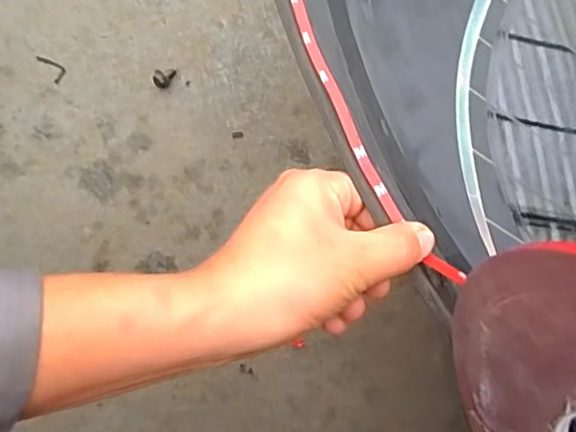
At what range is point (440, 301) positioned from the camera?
30.2cm

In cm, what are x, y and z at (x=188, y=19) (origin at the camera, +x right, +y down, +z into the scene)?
(-10.3, -20.6, 54.2)

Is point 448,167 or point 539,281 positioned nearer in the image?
point 539,281

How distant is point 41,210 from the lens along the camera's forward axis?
52.8 cm

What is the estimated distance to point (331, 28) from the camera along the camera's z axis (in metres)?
0.28

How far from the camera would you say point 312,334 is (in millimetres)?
547

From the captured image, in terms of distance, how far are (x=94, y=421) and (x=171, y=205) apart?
0.661ft

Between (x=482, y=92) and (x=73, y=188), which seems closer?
(x=482, y=92)

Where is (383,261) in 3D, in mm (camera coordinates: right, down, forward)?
(43, 18, 266)

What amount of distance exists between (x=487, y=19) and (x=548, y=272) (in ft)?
0.52

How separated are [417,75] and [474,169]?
5.9 centimetres

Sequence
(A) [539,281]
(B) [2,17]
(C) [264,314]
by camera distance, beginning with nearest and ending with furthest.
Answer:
(A) [539,281] < (C) [264,314] < (B) [2,17]

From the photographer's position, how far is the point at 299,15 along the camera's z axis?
0.28 meters

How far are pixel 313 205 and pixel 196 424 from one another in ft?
1.13

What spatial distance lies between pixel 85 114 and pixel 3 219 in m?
0.13

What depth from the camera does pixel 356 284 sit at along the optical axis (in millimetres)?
263

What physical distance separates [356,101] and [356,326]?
0.31 meters

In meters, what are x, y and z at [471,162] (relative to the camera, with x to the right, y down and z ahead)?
(0.099, -0.032, 0.307)

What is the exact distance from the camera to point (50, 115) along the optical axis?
53.0 cm

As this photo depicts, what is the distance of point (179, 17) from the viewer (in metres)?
0.54

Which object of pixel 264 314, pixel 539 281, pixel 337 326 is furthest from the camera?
pixel 337 326

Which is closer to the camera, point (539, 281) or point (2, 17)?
point (539, 281)

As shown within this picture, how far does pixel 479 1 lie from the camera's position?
0.30 metres
